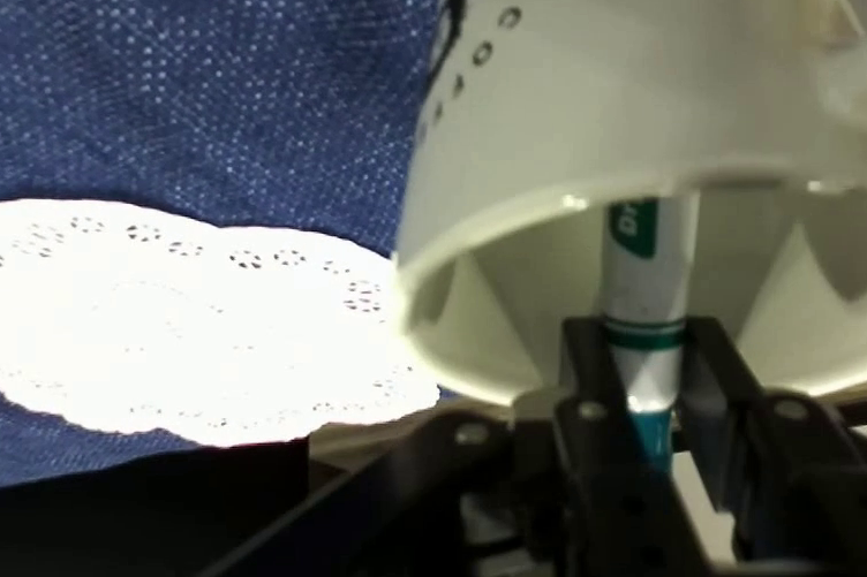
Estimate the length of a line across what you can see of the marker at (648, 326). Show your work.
Physical size ≈ 1.4 cm
Opposite edges: (605, 321), (683, 330)
Size in the image = √((683 - 605)² + (330 - 321)²) = 79 px
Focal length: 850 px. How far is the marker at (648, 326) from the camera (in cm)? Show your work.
Depth = focal length · physical size / size in the image = 850 · 1.4 / 79 = 15.1 cm
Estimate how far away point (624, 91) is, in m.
0.11
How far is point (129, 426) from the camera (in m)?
0.44
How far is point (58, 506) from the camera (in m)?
0.80
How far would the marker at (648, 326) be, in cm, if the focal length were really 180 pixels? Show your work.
Depth = focal length · physical size / size in the image = 180 · 1.4 / 79 = 3.2 cm
